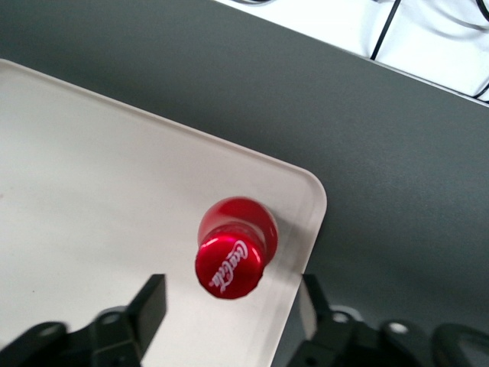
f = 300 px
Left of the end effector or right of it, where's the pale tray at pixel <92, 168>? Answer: Hmm, left.
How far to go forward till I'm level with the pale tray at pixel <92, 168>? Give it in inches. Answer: Close to 5.9 inches.
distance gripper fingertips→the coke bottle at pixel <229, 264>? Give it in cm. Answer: I'd put it at 4.7 centimeters.
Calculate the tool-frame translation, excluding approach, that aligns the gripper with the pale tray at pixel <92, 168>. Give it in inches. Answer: It's 5.9 inches to the left and 2.0 inches up in the gripper's frame.
